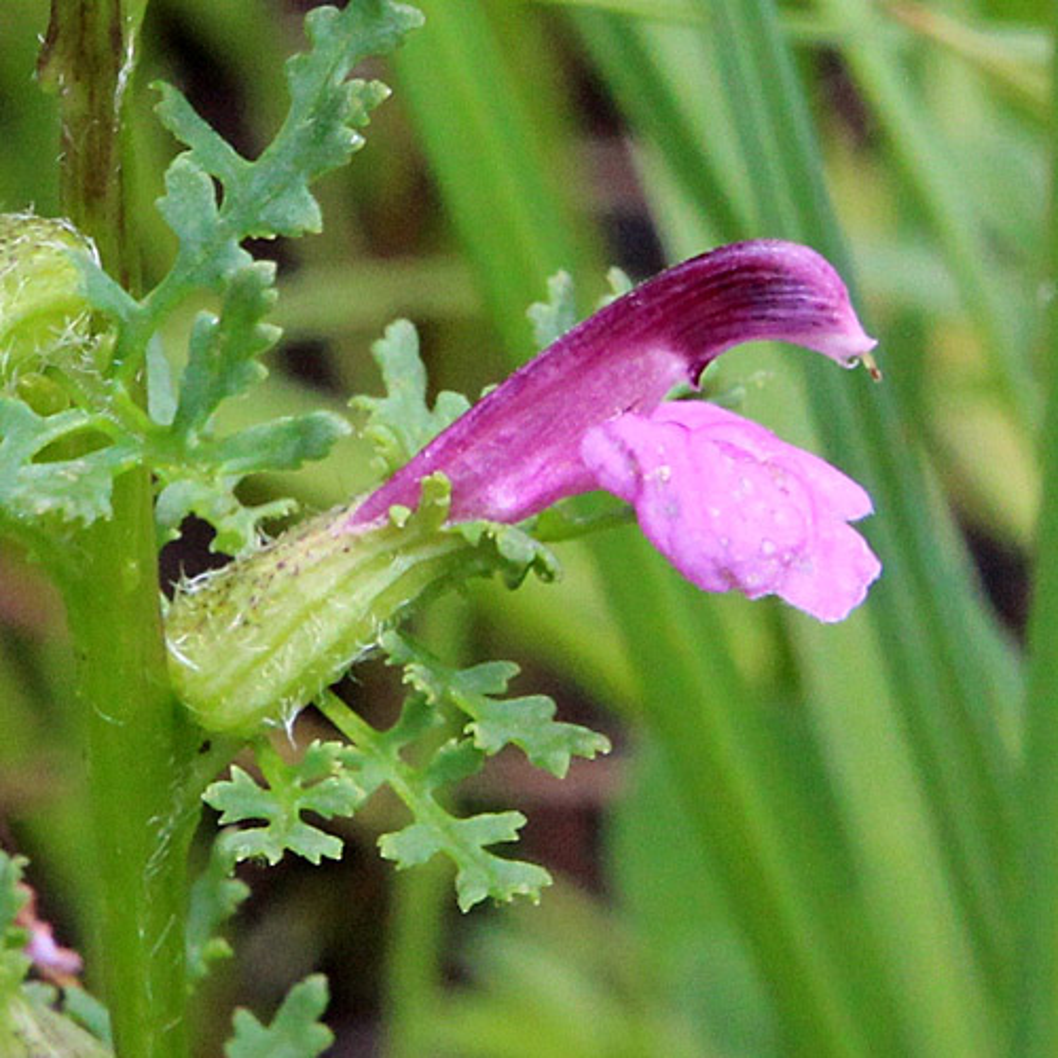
> The pale green calyx tube at x=322, y=606 — real length?
1.0 cm.
> depth from camera for the finely divided leaf at x=496, y=712
7.6 cm.
> How wide should I open the fingers to get around the pink flower at x=678, y=443?
0.8 cm.
